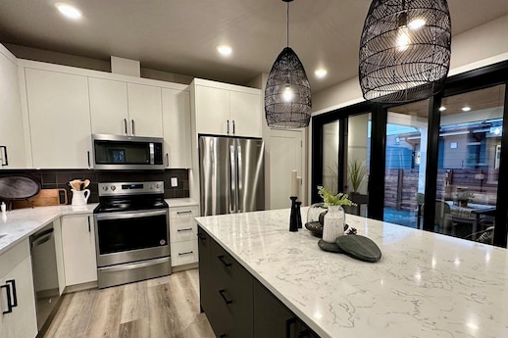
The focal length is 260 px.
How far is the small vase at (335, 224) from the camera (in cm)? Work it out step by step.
Edge pixels: (335, 205), (332, 242)
True size ≈ 20.2 cm
Size in the image = √((335 - 332)² + (242 - 205)²) = 37 px
Depth = focal length · true size / size in the image = 260 · 20.2 / 37 = 141.9 cm
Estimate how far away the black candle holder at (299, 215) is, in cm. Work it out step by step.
Edge pixels: (298, 200), (300, 229)
True size ≈ 19.3 cm
Size in the image = √((300 - 298)² + (229 - 200)²) = 29 px
Depth = focal length · true size / size in the image = 260 · 19.3 / 29 = 173.0 cm
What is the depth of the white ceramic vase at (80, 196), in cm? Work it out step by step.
Edge pixels: (72, 194), (90, 194)
True size ≈ 20.6 cm
Size in the image = 90 - 72 = 18 px
Depth = focal length · true size / size in the image = 260 · 20.6 / 18 = 297.6 cm
